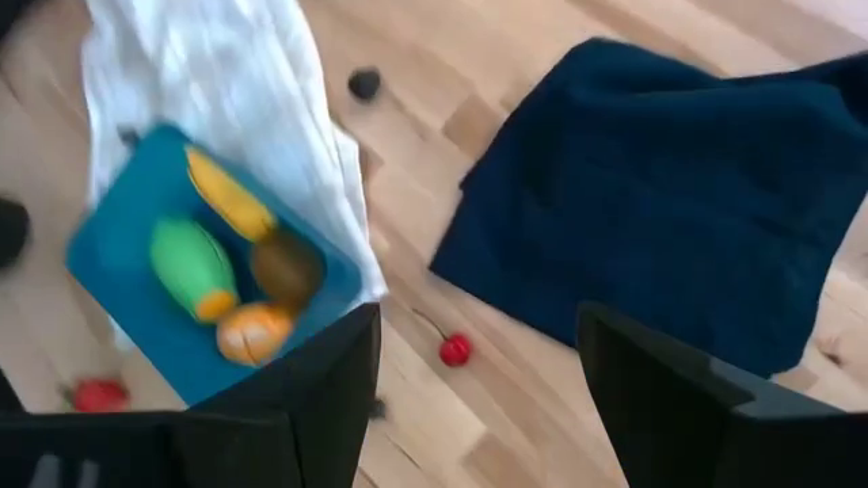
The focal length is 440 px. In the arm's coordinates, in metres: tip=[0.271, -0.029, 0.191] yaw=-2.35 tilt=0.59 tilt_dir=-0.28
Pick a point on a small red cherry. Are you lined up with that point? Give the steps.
Small red cherry: at (456, 347)
Going straight down, the gripper lands at: (546, 316)
Offset right in the image ≈ -0.060 m
Offset up in the image ≈ -0.022 m
Image right, in the arm's axes = (cos(yaw), sin(yaw)) = (cos(-2.35), sin(-2.35)) = (-0.703, -0.711)
Image up, in the arm's axes = (-sin(yaw), cos(yaw)) = (0.711, -0.703)
Move = offset right × image right + offset up × image up = -0.060 × (-0.703, -0.711) + (-0.022) × (0.711, -0.703) = (0.027, 0.058) m
Target = tip + move = (0.271, -0.029) + (0.027, 0.058) = (0.298, 0.029) m
Length of the move = √(0.027² + 0.058²) = 0.064 m
Lined up (within 0.02 m)? 0.064 ≥ 0.02, so no
